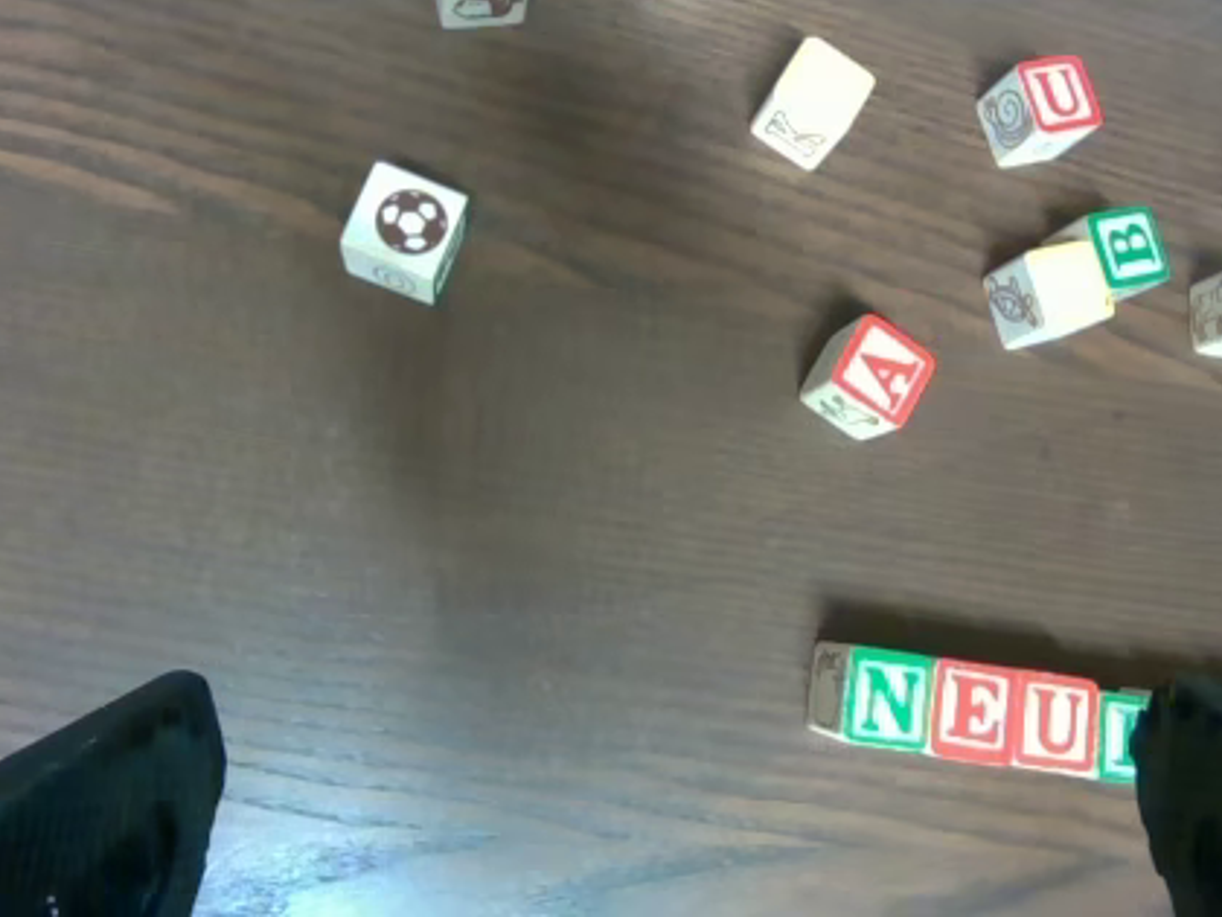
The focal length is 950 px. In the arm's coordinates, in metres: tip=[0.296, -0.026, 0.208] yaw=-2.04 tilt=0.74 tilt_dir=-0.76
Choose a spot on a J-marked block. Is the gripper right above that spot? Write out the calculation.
J-marked block: pixel (801, 120)
Going straight down, the gripper lands at: (491, 658)
Gap right in the image ≈ 0.097 m
Gap up in the image ≈ 0.186 m
Image right, in the arm's axes = (cos(yaw), sin(yaw)) = (cos(-2.04), sin(-2.04)) = (-0.452, -0.892)
Image up, in the arm's axes = (-sin(yaw), cos(yaw)) = (0.892, -0.452)
Move = gap right × image right + gap up × image up = 0.097 × (-0.452, -0.892) + 0.186 × (0.892, -0.452) = (0.122, -0.171) m
Goal = tip + move = (0.296, -0.026) + (0.122, -0.171) = (0.418, -0.197) m
Distance to move = √(0.122² + (-0.171)²) = 0.210 m
Lined up (within 0.02 m)? 0.210 ≥ 0.02, so no
